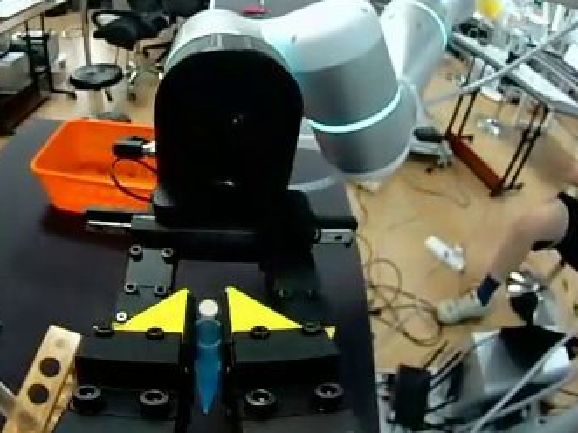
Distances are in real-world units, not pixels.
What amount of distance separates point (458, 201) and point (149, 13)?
228.9 centimetres

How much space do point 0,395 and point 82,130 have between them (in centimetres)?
49.4

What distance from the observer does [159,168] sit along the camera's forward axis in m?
0.166

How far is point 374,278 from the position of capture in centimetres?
155.7

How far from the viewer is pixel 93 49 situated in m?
2.753

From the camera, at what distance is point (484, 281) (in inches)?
54.89

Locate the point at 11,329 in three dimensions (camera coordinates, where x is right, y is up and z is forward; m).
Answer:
(-0.329, -0.159, 0.353)

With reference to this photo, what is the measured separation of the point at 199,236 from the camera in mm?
169

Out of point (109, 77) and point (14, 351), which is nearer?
point (14, 351)

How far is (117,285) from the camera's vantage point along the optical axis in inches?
17.60

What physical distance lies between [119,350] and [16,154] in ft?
2.318

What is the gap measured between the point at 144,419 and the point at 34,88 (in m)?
2.811

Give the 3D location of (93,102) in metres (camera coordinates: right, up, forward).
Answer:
(-1.224, 0.708, 2.027)

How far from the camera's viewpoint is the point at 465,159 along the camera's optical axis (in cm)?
238.3

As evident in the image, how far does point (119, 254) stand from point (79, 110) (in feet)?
6.701

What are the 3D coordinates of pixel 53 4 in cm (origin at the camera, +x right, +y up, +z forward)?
(-134.4, 122.8, 158.0)

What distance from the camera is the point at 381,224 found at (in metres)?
1.809

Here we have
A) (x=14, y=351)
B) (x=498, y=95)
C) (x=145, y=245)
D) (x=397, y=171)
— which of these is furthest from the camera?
(x=498, y=95)

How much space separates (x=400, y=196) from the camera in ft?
6.545

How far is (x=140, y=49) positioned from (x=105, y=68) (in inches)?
44.12

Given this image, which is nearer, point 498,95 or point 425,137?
point 425,137

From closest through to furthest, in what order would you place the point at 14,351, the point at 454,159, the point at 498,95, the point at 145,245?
the point at 145,245 → the point at 14,351 → the point at 454,159 → the point at 498,95

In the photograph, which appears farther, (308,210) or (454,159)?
(454,159)
